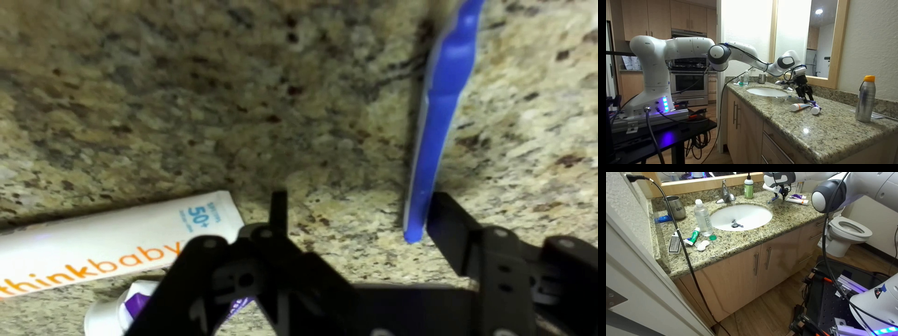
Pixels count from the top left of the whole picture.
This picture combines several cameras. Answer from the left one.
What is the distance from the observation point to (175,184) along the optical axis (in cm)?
15.6

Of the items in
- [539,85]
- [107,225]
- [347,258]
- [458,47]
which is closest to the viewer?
[458,47]

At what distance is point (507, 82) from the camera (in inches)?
4.64

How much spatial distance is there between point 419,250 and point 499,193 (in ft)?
0.207

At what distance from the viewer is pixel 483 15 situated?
100 millimetres

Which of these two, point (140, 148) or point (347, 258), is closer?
point (140, 148)

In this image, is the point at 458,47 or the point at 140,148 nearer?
the point at 458,47

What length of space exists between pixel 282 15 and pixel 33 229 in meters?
0.155

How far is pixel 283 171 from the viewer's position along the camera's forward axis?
15.2cm

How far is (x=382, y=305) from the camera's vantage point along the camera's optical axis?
0.082 m

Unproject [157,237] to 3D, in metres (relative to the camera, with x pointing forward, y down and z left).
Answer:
(0.163, 0.032, 0.067)

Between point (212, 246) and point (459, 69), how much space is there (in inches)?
3.70

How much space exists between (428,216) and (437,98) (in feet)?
0.247

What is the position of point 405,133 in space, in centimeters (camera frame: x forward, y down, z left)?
(13.5, -1.5, -4.2)

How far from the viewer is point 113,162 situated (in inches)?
5.66

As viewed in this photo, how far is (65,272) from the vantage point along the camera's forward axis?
164 millimetres

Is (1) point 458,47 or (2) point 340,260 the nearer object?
(1) point 458,47

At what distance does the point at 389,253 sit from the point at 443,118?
0.387 feet

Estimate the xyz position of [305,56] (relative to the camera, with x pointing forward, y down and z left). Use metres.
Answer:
(0.109, -0.036, -0.002)

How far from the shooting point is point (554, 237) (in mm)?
118

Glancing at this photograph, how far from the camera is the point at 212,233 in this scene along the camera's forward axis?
0.560 feet

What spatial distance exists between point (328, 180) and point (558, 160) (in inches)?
3.92

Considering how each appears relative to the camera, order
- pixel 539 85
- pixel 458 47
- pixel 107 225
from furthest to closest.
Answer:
pixel 107 225 → pixel 539 85 → pixel 458 47
